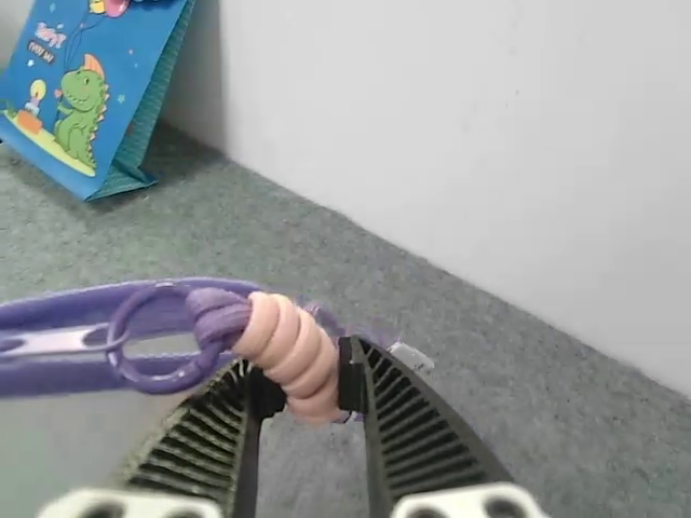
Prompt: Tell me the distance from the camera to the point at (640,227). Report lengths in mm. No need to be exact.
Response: 374 mm

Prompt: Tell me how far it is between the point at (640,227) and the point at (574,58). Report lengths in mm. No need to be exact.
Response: 138 mm

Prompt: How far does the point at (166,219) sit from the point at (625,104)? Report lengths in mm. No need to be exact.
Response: 420 mm

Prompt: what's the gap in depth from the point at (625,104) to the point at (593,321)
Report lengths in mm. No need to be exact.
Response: 109 mm

